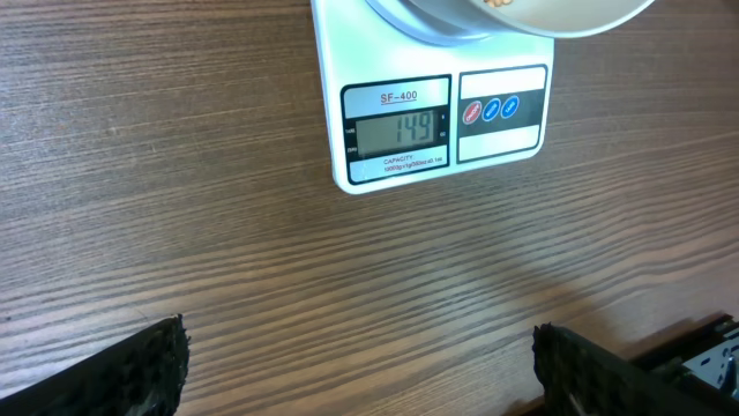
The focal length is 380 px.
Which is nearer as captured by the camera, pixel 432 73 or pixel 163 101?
pixel 163 101

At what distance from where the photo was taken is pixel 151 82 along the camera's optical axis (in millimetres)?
180

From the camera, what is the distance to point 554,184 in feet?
0.965

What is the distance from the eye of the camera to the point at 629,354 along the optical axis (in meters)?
0.392

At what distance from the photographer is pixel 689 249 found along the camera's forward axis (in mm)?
387

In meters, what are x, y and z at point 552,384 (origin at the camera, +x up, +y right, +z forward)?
(-0.044, 0.046, 0.094)

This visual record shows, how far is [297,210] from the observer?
0.222m

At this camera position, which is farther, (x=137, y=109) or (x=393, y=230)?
(x=393, y=230)

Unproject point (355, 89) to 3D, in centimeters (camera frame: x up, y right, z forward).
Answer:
(6.2, -0.8, 19.6)

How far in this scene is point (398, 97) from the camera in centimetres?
20.6

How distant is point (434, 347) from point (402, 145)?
0.536 ft

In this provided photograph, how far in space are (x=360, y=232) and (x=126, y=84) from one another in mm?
147

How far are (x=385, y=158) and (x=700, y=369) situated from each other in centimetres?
43.4

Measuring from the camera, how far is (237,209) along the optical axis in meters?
0.209

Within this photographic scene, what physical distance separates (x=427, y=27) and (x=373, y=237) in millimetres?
127

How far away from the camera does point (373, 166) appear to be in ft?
0.707

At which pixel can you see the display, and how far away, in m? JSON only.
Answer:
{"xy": [397, 131], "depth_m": 0.214}

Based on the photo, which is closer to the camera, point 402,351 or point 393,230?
point 393,230
